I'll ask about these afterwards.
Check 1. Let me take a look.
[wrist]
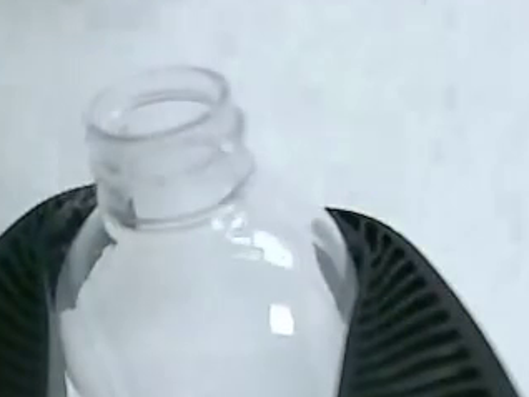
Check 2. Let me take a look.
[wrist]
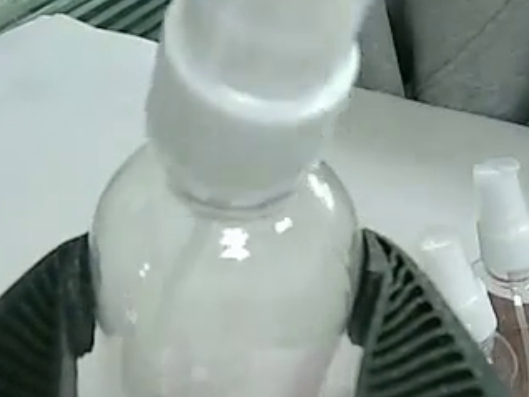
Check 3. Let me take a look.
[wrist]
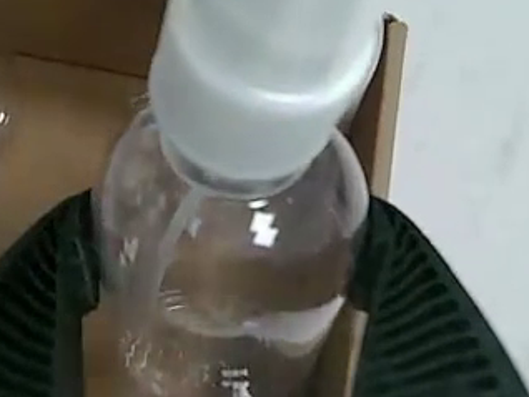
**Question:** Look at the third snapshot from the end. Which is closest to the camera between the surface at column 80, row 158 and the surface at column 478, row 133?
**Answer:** The surface at column 80, row 158.

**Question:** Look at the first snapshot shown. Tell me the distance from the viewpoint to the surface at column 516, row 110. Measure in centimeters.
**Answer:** Approximately 20.5 cm.

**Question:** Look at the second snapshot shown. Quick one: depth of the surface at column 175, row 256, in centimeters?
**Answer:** Approximately 11.4 cm.

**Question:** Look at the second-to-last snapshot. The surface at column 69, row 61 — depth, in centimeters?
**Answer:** Approximately 71.9 cm.

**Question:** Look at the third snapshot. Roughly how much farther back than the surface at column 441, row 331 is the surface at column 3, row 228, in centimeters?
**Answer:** Approximately 11.7 cm.

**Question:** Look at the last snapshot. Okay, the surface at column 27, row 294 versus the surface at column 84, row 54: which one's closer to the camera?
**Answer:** The surface at column 27, row 294.

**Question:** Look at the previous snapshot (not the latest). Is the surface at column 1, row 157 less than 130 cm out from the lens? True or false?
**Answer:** True.

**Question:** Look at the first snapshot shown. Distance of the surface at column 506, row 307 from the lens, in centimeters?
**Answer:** Approximately 22.3 cm.

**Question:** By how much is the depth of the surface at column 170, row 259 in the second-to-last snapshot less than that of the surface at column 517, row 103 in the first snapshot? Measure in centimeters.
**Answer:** 9.0 cm.

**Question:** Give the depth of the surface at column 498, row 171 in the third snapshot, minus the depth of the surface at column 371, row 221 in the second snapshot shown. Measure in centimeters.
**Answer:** -24.9 cm.

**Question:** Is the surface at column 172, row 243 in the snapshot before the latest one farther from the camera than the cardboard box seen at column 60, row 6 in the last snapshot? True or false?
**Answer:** False.

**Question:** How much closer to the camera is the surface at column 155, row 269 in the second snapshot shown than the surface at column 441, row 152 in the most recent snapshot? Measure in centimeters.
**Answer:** 12.4 cm.

